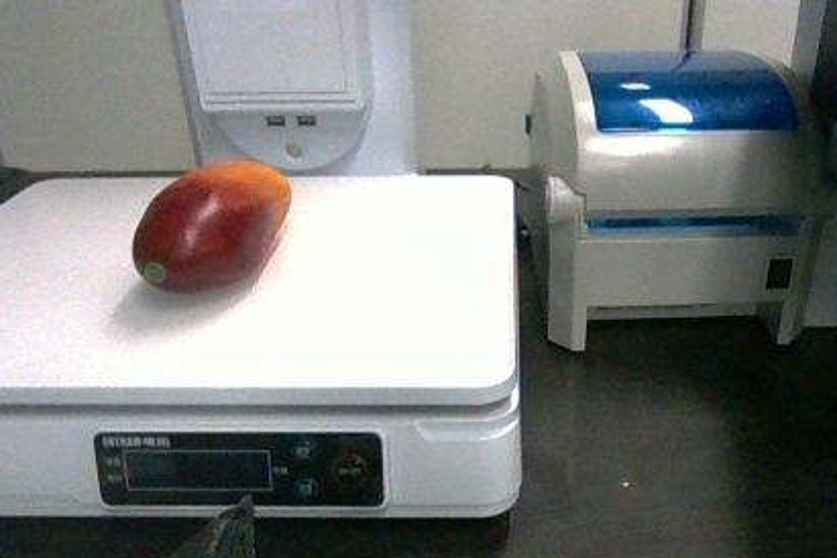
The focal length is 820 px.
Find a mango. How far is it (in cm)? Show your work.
Location: (210, 229)
Endpoints: (139, 225), (282, 225)
Size in pixels = 282 − 139 = 143 px
True size ≈ 7.3 cm
Depth = focal length × true size / size in pixels = 820 × 7.3 / 143 = 41.9 cm
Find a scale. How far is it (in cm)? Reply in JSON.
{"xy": [66, 416], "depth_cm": 36.8}
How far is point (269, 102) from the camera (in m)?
0.617
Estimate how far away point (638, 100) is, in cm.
50.5
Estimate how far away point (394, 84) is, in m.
0.647
